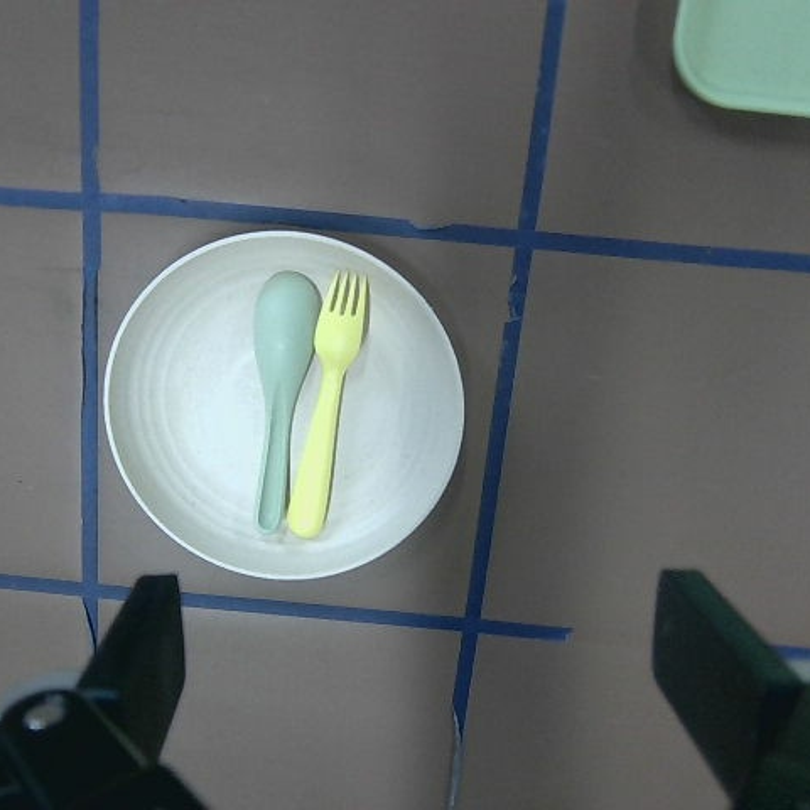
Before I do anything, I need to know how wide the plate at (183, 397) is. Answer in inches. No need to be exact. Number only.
8
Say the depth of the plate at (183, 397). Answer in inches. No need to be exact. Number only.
18
